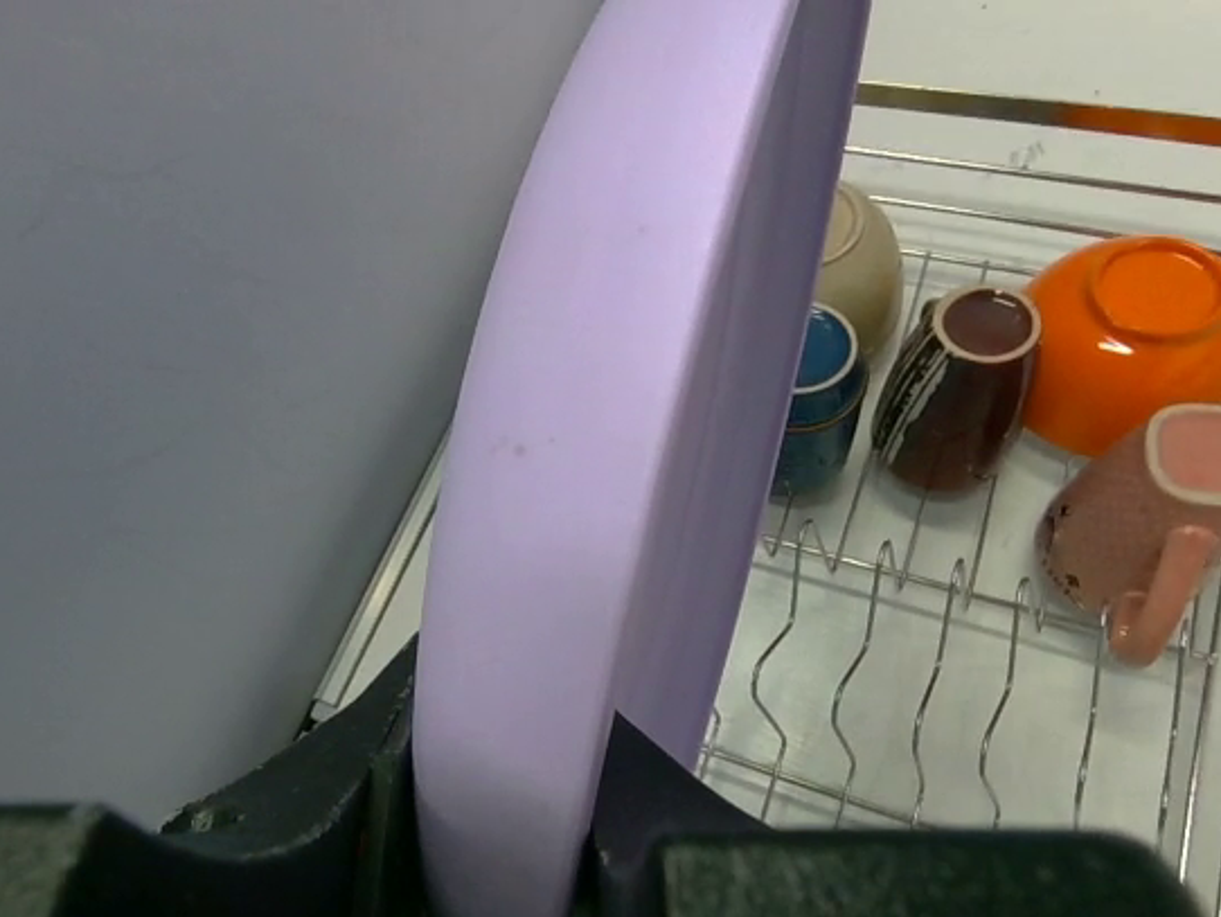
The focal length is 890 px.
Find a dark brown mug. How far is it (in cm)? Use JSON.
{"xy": [954, 395], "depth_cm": 37.5}
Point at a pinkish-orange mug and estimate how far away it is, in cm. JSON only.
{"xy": [1154, 512], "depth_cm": 32.6}
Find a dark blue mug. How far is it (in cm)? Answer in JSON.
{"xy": [830, 393], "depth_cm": 37.6}
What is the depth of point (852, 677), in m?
0.43
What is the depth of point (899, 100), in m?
0.43
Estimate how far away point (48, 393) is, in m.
0.30
